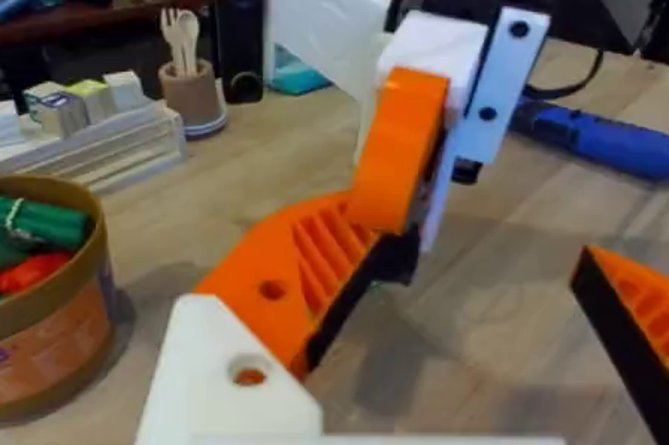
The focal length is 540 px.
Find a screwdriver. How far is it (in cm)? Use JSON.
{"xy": [629, 148], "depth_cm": 53.7}
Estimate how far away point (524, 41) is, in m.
0.210
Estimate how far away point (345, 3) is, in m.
0.265
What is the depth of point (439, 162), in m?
0.226
